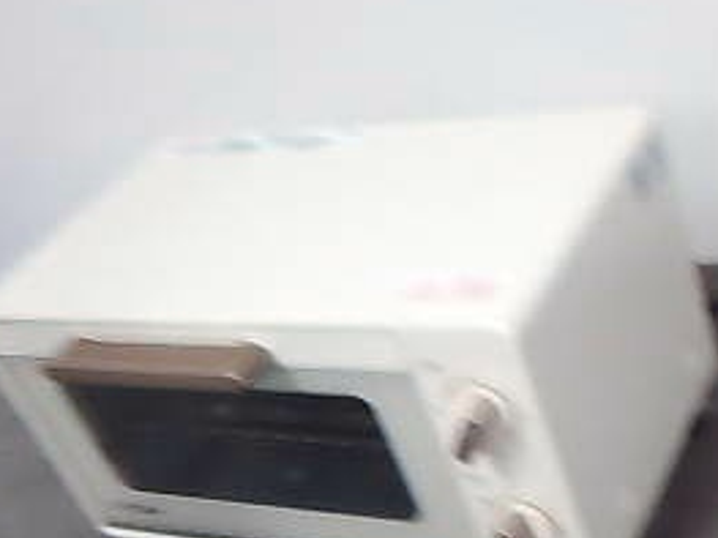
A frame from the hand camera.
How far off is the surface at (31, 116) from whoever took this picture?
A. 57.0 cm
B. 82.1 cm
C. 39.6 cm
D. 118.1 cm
D
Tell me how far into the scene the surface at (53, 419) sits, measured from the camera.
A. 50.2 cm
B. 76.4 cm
B
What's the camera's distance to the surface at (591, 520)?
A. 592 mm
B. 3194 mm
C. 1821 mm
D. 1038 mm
A
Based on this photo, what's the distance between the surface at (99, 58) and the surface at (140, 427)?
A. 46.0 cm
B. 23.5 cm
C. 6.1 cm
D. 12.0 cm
A
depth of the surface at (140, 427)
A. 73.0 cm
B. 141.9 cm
A
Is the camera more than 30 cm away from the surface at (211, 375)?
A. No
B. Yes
B
